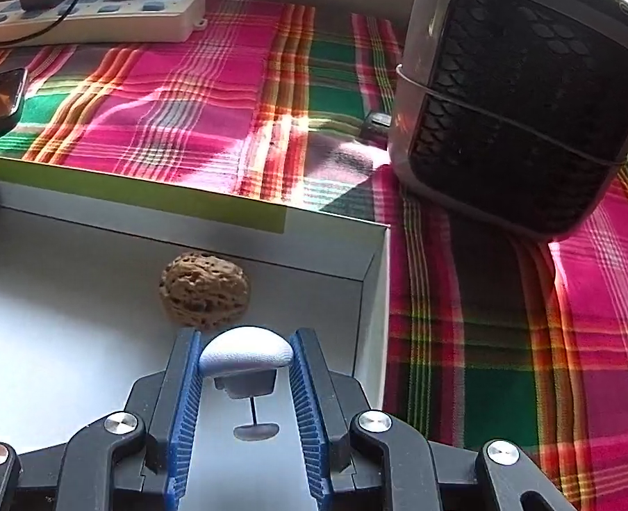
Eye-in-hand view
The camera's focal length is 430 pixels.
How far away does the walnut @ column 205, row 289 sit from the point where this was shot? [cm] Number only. 13.6
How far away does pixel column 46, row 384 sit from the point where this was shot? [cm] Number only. 12.8
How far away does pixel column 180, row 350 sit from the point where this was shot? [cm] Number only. 10.2
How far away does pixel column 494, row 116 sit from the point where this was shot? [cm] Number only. 16.0
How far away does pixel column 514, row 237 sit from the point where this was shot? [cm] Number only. 20.9
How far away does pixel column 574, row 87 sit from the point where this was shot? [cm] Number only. 14.0
